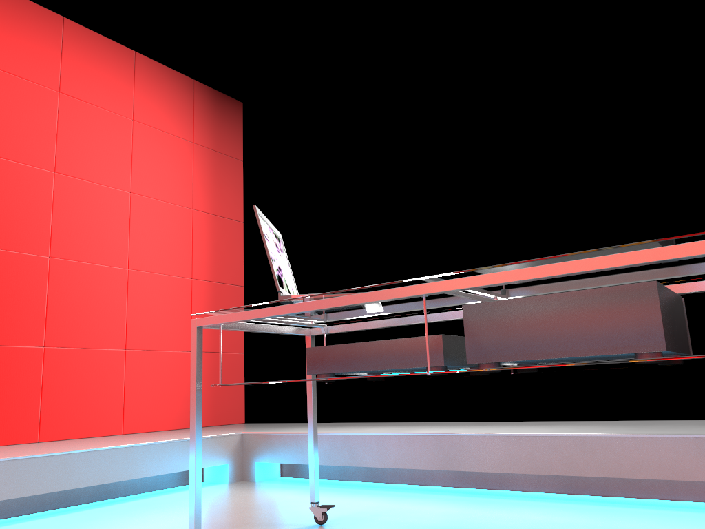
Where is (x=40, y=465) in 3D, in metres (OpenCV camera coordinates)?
(-1.24, 0.80, 2.42)

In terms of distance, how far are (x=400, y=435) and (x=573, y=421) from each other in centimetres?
92

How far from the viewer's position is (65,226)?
11.5 ft

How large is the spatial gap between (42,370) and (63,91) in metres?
1.63

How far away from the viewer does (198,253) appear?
4.30 m

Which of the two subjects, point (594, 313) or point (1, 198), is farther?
point (1, 198)

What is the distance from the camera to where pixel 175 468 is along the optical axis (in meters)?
2.93

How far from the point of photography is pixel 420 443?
2674mm

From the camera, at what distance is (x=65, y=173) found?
3566 mm

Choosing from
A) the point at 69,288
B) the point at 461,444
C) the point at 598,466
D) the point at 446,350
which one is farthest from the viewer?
the point at 69,288

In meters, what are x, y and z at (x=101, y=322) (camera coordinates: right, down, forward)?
(-1.48, 0.34, 3.61)

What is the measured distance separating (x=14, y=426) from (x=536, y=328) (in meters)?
2.86

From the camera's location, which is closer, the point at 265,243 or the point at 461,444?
the point at 265,243

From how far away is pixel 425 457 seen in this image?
2.65 meters

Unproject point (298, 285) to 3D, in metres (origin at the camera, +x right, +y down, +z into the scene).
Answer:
(-0.38, 0.15, 4.29)

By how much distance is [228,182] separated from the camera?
4646mm

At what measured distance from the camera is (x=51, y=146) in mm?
3525

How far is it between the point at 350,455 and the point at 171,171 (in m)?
2.38

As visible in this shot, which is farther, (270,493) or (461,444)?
(270,493)

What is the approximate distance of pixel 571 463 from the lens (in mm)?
2296

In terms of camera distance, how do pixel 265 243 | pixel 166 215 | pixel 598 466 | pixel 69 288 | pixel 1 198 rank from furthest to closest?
pixel 166 215, pixel 69 288, pixel 1 198, pixel 598 466, pixel 265 243

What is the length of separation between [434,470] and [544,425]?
22.1 inches

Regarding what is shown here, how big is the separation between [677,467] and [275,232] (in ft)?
5.19
